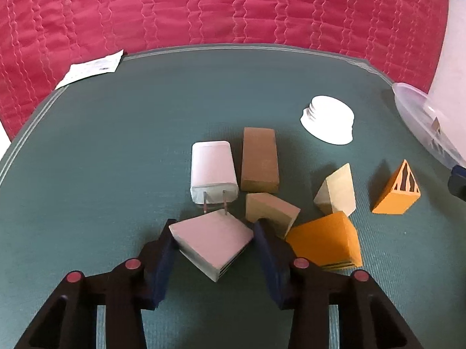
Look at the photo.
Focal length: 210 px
Q1. If this photo were converted to a disparity image with closer points shown lighter, which would be darker, the white threaded lid or the tan block seen at column 272, row 211?
A1. The white threaded lid.

Q2. Before grasping, the arm should get the white threaded lid into the image centre. Should the camera yaw right or left?
A2. Right.

Q3. If you average the pixel positions of the tan block seen at column 272, row 211 and the paper slip, is the result to the left or right of the tan block seen at column 272, row 211?
A3. Left.

Q4. In standard pixel coordinates, does the orange striped wedge seen at column 397, row 191 have a larger x-coordinate than the white plug adapter?
A4. Yes.

Q5. At a constant speed, which of the paper slip or the brown block seen at column 259, row 160 would the camera reach later if heading straight for it?
A5. The paper slip.

Q6. Moving rightward in the image from the white plug adapter, is the gripper heading away from or toward the cream wedge seen at column 338, row 191?
A6. Toward.

